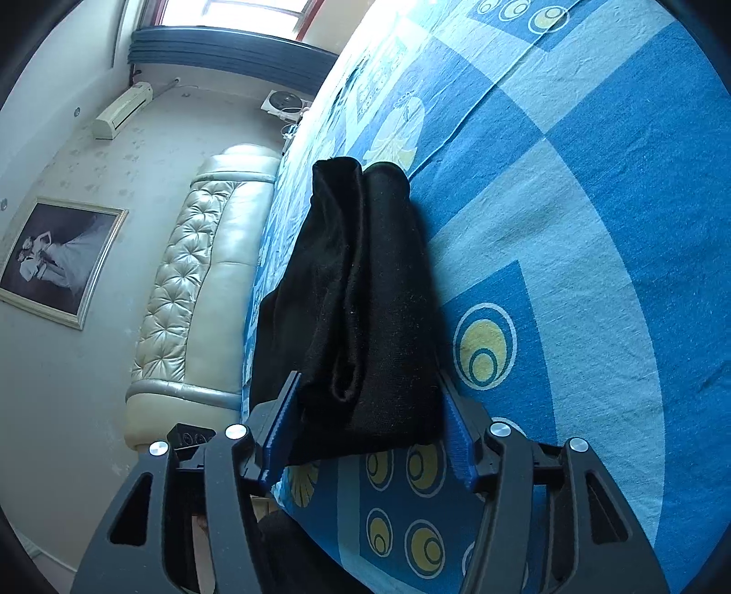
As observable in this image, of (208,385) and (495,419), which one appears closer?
(495,419)

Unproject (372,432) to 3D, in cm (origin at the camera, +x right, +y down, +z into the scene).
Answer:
(0.2, 5.1, 10.4)

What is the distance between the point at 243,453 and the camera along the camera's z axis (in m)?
0.070

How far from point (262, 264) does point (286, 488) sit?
3.245ft

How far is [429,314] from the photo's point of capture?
12.3cm

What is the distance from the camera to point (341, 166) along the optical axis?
0.175 m

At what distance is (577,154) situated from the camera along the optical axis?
7.5 centimetres

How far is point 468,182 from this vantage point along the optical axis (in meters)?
0.133

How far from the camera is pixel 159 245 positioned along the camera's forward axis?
131.2cm

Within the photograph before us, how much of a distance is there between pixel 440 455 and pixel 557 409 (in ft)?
0.205

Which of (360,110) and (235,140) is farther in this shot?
(235,140)

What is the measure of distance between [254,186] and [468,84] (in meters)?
1.618

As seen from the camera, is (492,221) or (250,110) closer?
(492,221)

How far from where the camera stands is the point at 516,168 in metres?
0.104

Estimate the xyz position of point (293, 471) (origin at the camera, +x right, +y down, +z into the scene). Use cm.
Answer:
(-9.6, 21.3, 30.1)

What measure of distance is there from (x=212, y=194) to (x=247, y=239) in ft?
1.512

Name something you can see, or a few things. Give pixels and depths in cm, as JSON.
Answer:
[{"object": "black pants", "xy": [366, 297], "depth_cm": 13.1}, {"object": "padded cream headboard", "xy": [197, 283], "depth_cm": 115.8}]

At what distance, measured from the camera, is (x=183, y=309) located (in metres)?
1.086
